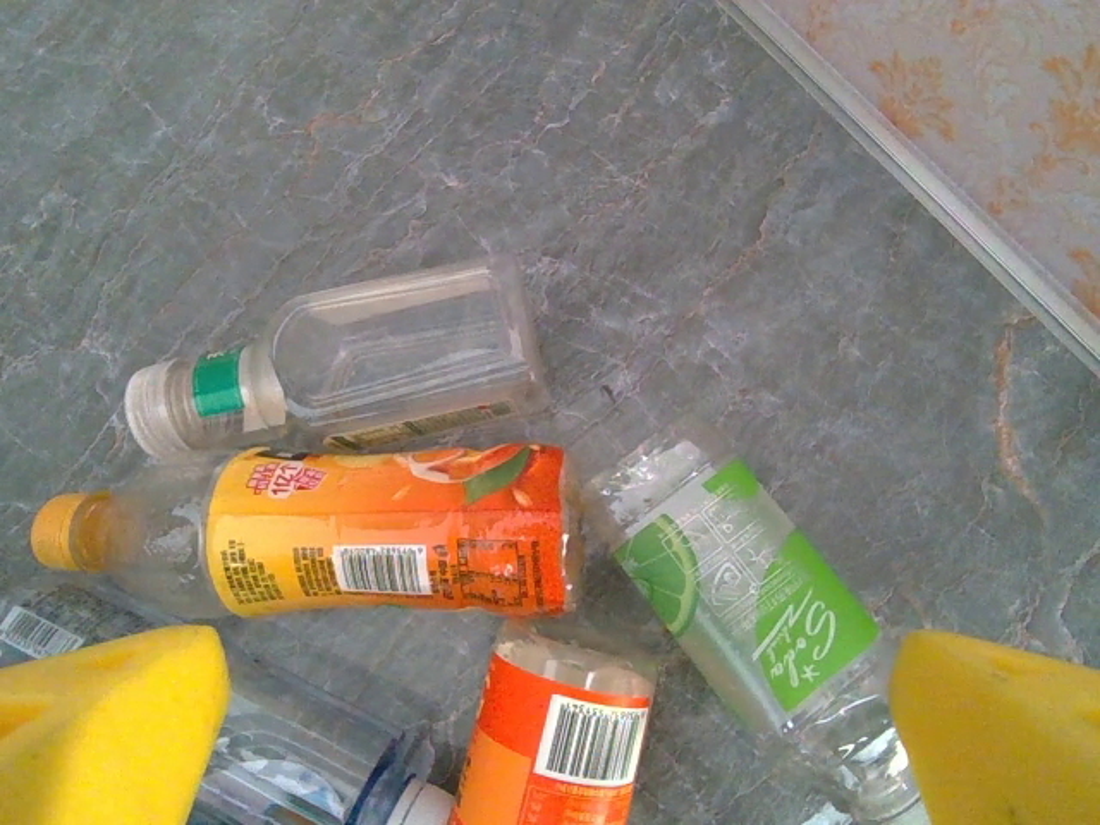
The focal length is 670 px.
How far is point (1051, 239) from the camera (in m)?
0.329
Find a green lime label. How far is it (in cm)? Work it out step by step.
Position in the image: (739, 602)
Edges: (667, 499), (821, 684)
Apparent size = √((821 - 667)² + (684 - 499)²) = 241 px
Physical size ≈ 7.3 cm
Distance = focal length × physical size / apparent size = 670 × 7.3 / 241 = 20.3 cm
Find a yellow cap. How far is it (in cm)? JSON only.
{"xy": [62, 531], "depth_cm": 24.8}
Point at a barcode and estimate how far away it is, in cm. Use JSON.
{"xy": [559, 731], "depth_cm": 20.4}
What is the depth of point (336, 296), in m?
0.257
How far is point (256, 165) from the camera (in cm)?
33.9
